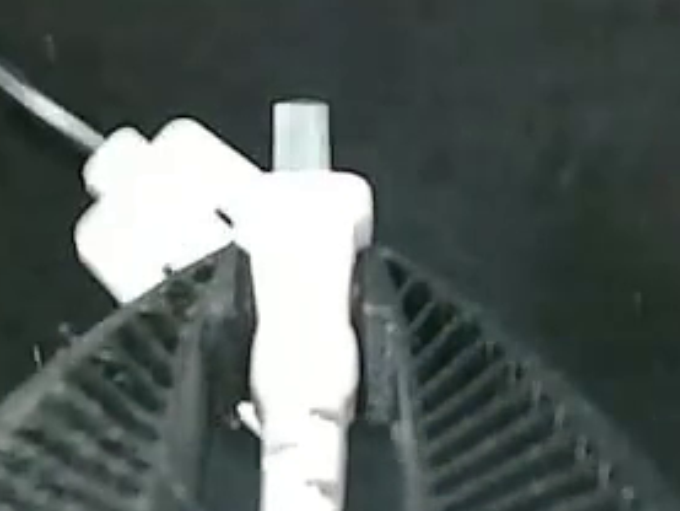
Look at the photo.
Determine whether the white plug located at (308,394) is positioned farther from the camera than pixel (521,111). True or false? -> false
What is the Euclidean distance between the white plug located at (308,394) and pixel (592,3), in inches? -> I get 3.9 in.
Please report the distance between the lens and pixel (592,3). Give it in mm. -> Roughly 188 mm from the viewpoint.
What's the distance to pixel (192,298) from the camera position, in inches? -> 4.8 in from the camera.
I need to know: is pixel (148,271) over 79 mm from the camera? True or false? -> true
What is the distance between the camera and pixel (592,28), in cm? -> 18.7 cm from the camera.
